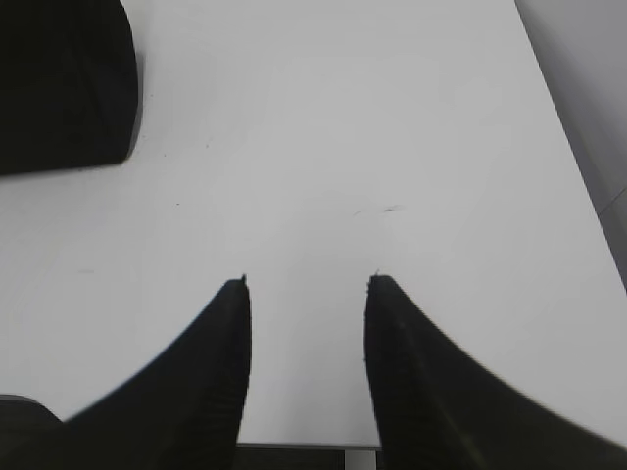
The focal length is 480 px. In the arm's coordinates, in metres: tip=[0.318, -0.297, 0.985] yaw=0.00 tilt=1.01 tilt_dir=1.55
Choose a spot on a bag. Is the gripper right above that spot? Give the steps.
Bag: pixel (59, 88)
Going straight down, the gripper lands at: (295, 447)
Offset right in the picture: about -0.167 m
Offset up in the picture: about 0.220 m
Picture right, in the arm's axes = (cos(yaw), sin(yaw)) = (cos(0.00), sin(0.00)) = (1.000, 0.000)
Picture up, in the arm's axes = (-sin(yaw), cos(yaw)) = (0.000, 1.000)
Move = offset right * picture right + offset up * picture up = -0.167 * (1.000, 0.000) + 0.220 * (0.000, 1.000) = (-0.167, 0.220) m
Goal = tip + move = (0.318, -0.297) + (-0.167, 0.220) = (0.151, -0.077) m
Distance to move = sqrt((-0.167)^2 + 0.220^2) = 0.276 m
Lined up (within 0.02 m)? 0.276 >= 0.02, so no
